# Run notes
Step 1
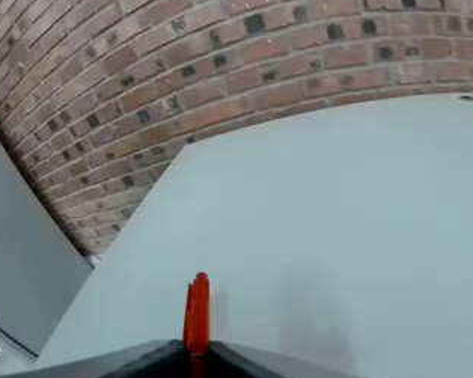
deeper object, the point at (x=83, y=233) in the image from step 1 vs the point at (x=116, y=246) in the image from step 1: point at (x=83, y=233) in the image from step 1
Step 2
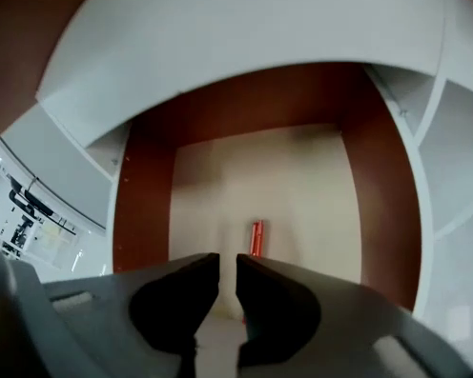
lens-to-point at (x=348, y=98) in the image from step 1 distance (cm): 56.3
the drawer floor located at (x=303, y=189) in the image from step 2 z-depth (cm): 18.3
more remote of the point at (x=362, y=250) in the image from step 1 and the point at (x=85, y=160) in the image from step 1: point at (x=85, y=160) in the image from step 1
